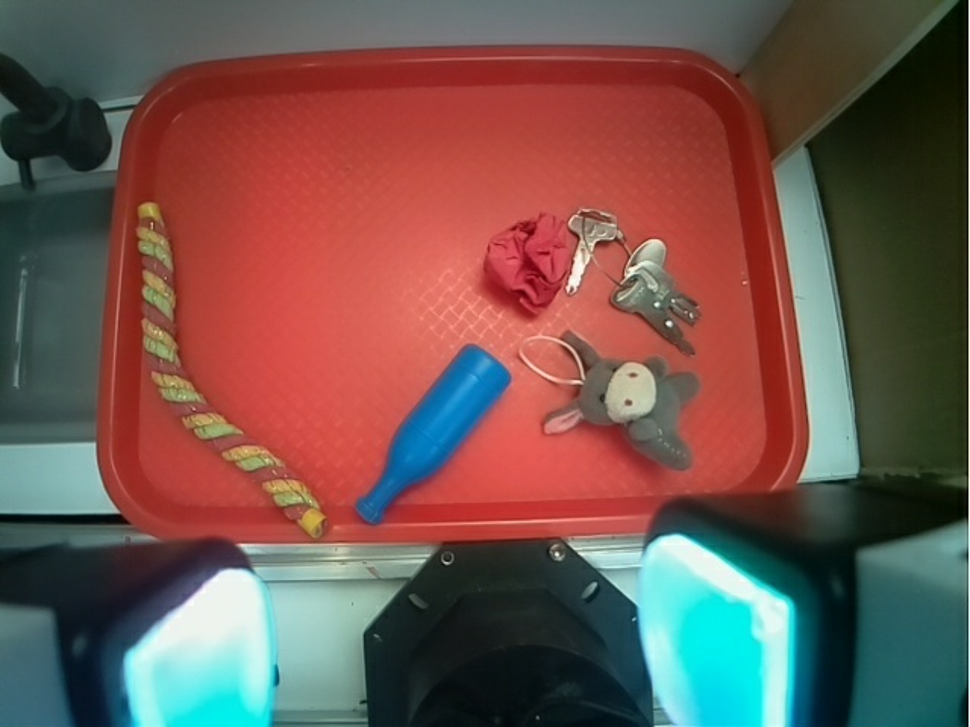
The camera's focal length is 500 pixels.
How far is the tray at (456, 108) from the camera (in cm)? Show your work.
Actual size ≈ 39.8 cm
Opposite edges: (108, 298), (790, 291)
Size in the image = √((790 - 108)² + (298 - 291)²) = 682 px
Depth = focal length · actual size / size in the image = 500 · 39.8 / 682 = 29.2 cm
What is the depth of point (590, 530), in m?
0.266
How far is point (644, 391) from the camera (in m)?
0.263
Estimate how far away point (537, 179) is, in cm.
30.1
